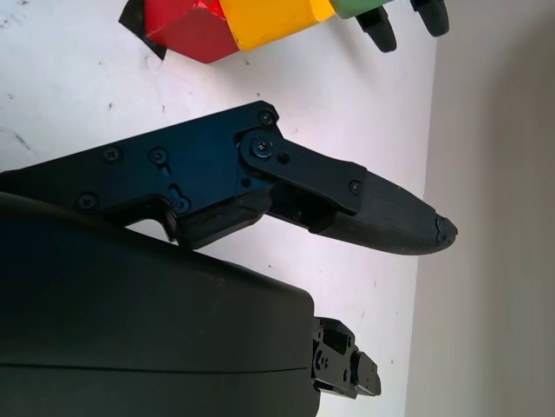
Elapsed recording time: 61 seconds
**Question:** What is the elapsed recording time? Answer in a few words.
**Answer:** 61 seconds

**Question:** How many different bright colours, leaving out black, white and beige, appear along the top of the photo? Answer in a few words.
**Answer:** Three colours

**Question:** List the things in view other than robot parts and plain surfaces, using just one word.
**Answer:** Blocks

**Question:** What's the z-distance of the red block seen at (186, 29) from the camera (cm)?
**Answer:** 18.6

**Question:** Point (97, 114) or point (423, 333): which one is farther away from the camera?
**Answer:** point (423, 333)

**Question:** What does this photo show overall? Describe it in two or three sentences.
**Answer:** A black robotic hand with jointed, screwed-together fingers reaches over a white surface. Red, yellow and green blocks sit along the top edge of the view. A plain beige area runs down the right side.

